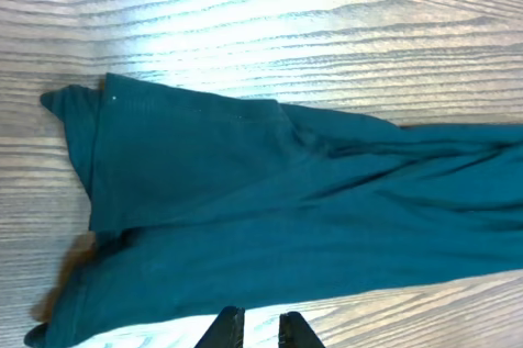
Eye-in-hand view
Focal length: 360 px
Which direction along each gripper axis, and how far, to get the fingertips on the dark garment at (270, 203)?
right by 0.006 metres; down by 0.056 metres; forward by 0.182 metres
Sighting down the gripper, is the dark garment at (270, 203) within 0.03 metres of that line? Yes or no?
no
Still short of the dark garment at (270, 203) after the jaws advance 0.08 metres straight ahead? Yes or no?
yes
